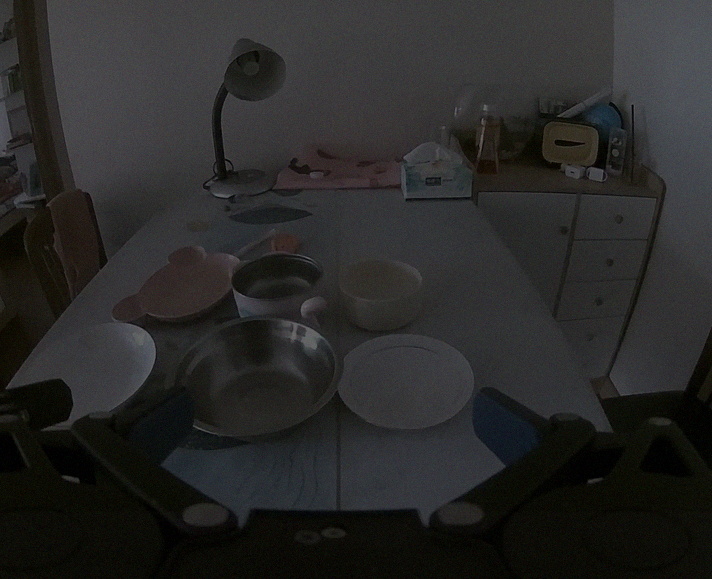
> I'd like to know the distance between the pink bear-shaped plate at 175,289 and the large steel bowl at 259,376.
26.2 cm
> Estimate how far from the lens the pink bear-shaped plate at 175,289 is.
66.7 cm
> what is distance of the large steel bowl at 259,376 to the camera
50.7 cm
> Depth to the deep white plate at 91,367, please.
51.3 cm
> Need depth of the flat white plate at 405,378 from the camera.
50.0 cm
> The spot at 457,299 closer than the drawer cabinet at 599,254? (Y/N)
Y
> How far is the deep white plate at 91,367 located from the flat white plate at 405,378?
42.5 cm
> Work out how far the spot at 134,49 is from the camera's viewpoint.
106.5 cm
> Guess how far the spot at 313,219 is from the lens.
92.2 cm
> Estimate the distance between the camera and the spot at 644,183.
105.5 cm
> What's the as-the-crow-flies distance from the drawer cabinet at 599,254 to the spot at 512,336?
74.9 cm
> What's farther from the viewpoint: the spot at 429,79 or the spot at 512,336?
the spot at 429,79
